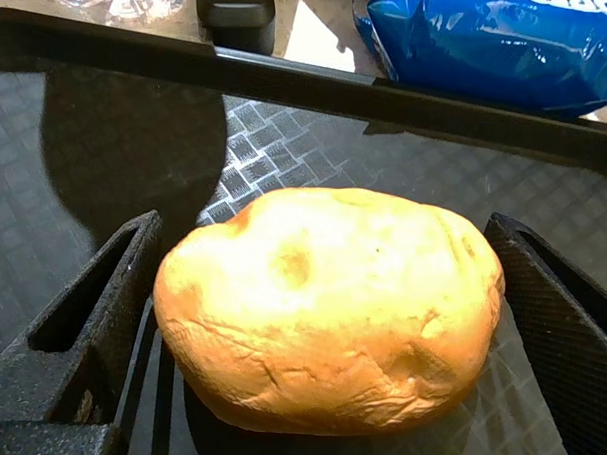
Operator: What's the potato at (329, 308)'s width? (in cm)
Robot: roughly 7.5 cm
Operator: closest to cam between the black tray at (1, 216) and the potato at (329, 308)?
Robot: Going with the potato.
